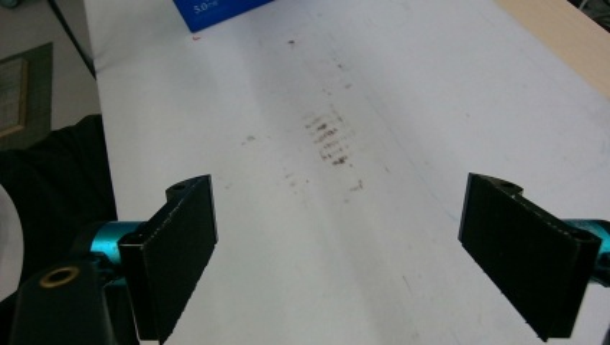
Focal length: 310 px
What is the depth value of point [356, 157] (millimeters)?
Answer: Its depth is about 322 mm.
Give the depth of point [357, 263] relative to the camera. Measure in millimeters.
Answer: Estimated at 280 mm.
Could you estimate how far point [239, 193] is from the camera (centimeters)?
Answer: 32.4 cm or so.
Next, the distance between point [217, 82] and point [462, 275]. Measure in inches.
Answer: 13.3 in
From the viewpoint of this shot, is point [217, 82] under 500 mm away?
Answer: yes
